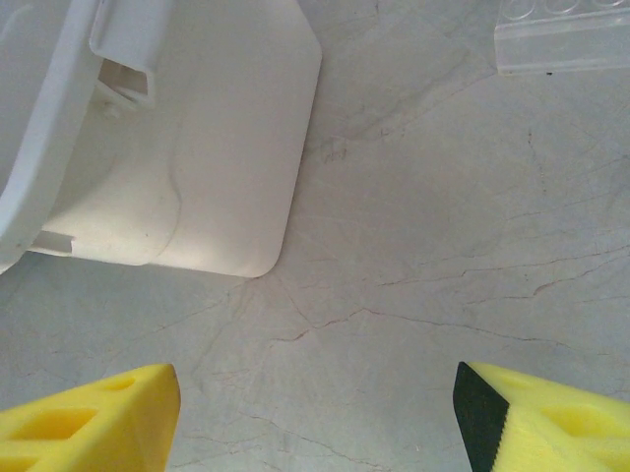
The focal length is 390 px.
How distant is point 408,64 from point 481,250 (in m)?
0.136

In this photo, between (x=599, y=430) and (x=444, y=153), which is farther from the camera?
(x=444, y=153)

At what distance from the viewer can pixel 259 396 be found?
0.823ft

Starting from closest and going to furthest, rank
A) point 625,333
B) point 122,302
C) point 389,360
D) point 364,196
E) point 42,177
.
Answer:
1. point 42,177
2. point 625,333
3. point 389,360
4. point 364,196
5. point 122,302

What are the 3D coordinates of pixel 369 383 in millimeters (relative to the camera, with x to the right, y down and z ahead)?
(34, 84, 220)

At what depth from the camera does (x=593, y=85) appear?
0.663 feet

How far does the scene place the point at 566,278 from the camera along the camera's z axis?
0.187 metres

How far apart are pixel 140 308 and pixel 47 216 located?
0.760ft

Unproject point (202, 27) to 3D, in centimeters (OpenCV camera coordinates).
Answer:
(-4.7, -9.2, 16.8)

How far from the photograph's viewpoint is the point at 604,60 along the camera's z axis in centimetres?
19.8

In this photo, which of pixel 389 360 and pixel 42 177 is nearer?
pixel 42 177

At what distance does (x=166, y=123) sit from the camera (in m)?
0.155

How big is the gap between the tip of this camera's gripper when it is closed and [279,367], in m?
0.166

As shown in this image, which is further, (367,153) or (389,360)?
(367,153)

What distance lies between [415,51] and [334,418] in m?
0.240

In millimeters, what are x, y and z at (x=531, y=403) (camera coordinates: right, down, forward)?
(39, 30, 68)

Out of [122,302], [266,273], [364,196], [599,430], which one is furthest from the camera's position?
[122,302]

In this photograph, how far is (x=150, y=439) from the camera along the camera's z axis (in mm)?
79

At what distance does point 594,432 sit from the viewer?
2.68 inches

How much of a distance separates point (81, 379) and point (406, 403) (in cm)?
28.9

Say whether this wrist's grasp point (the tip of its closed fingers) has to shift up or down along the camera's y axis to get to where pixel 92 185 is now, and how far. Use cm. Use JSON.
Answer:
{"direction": "up", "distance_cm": 5.3}

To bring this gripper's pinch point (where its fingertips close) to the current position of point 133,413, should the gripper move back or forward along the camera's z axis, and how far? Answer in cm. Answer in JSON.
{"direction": "back", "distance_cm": 2.1}

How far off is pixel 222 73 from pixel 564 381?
217 mm

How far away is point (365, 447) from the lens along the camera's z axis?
0.212 metres

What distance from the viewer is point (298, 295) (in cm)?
25.6

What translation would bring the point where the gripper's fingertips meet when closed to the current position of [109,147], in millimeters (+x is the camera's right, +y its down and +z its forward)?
(-70, -66, 39)

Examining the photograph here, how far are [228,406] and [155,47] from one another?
0.737 ft
